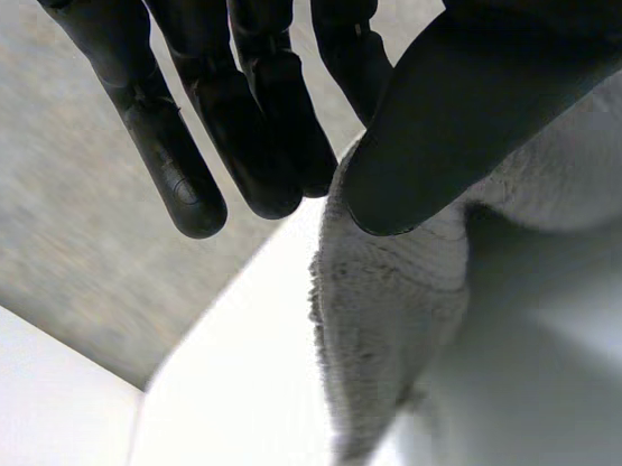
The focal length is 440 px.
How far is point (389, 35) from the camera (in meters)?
0.67

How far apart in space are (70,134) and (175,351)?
13.45 inches

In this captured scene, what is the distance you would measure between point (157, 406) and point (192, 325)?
0.14 m

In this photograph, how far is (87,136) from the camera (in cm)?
60.1

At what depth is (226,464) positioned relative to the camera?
35.0 cm

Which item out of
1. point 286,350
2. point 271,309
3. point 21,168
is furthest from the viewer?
point 21,168

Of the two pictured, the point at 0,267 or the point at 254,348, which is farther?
the point at 0,267

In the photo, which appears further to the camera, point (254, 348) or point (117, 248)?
point (117, 248)

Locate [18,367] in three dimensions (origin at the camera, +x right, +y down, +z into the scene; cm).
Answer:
(-34.6, 16.0, 53.1)

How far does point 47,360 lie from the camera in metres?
0.58

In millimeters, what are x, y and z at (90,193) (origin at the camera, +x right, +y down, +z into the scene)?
(-306, -55, 616)

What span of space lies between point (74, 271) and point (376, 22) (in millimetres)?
577

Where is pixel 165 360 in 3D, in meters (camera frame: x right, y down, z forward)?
(-0.222, 0.194, 0.680)

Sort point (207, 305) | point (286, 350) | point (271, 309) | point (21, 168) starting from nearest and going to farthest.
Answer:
point (286, 350) < point (271, 309) < point (21, 168) < point (207, 305)

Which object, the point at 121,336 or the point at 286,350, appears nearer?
the point at 286,350

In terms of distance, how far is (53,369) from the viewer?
1.877 ft

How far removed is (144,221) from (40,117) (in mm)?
187

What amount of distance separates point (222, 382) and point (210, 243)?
0.26m

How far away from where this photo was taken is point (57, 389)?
1.791ft

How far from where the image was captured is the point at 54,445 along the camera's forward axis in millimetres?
471

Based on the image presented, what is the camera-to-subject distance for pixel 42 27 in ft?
1.85

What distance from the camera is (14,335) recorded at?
22.52 inches

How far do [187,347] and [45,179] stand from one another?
30.1 centimetres
